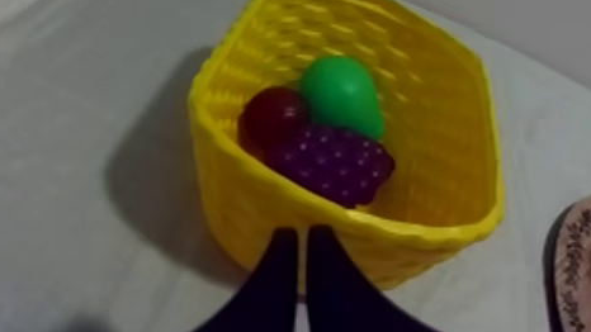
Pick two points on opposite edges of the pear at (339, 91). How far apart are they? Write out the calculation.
Actual span ~ 6.3 cm
Edges: (301, 79), (380, 104)
Apparent span = sqrt((380 - 301)**2 + (104 - 79)**2) = 83 px
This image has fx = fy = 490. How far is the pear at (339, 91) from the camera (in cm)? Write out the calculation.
Distance from the camera = focal length * actual span / apparent span = 490 * 6.3 / 83 = 37.2 cm
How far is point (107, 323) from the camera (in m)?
0.24
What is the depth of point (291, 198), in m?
0.21
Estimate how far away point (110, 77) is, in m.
0.39
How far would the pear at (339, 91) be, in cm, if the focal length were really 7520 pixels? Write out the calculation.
Distance from the camera = focal length * actual span / apparent span = 7520 * 6.3 / 83 = 570.8 cm
